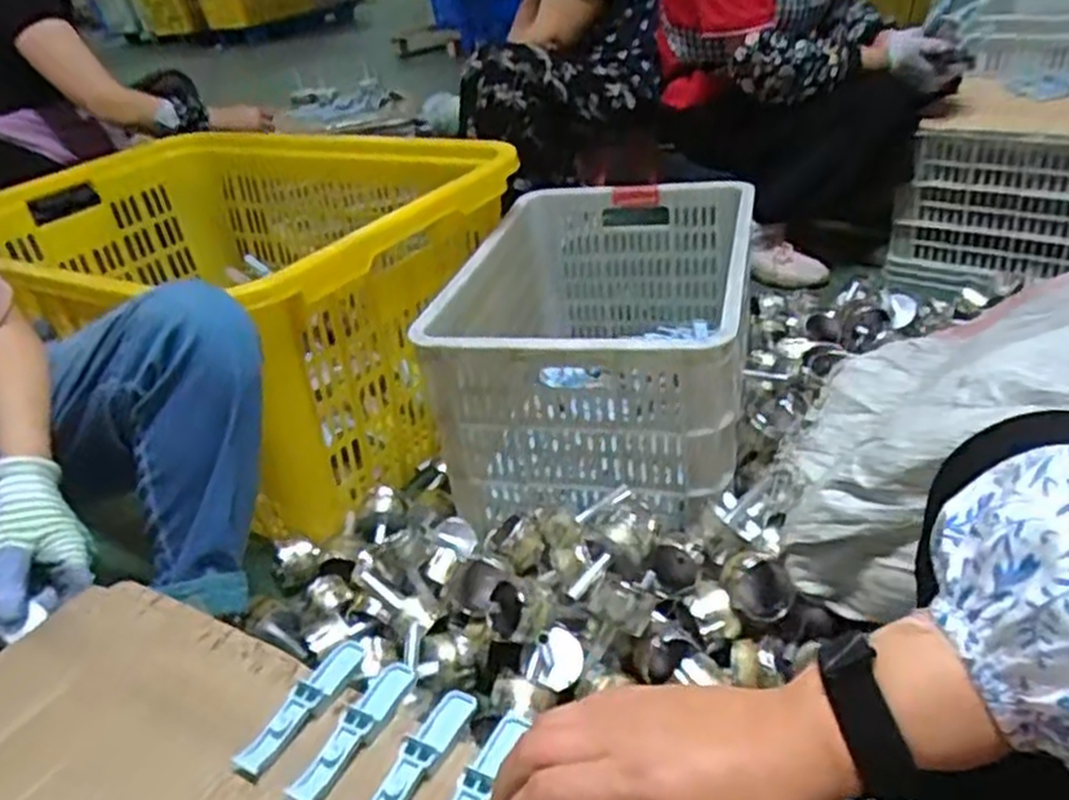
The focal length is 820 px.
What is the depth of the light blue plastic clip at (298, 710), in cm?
49.7
